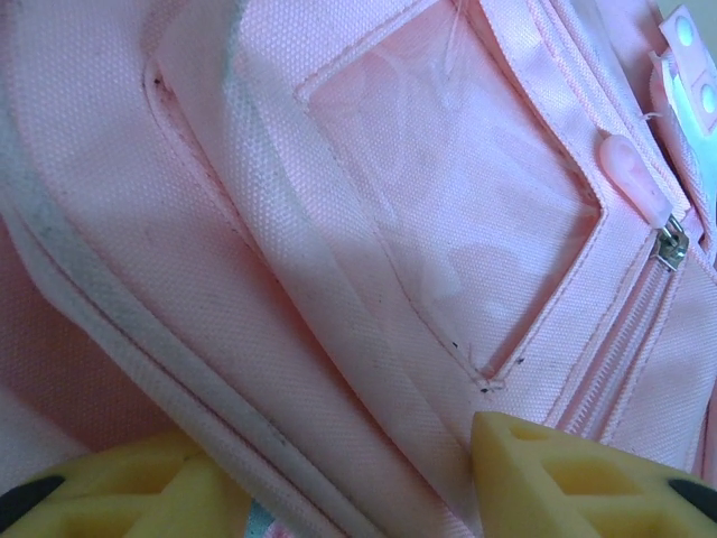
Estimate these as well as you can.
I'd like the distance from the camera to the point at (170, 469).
roughly 0.070 metres
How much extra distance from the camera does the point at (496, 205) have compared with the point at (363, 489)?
roughly 0.054 metres
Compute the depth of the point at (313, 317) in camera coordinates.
roughly 0.083 metres
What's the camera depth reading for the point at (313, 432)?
roughly 0.080 metres
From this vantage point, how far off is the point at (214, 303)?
roughly 0.075 metres
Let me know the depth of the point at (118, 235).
roughly 0.070 metres
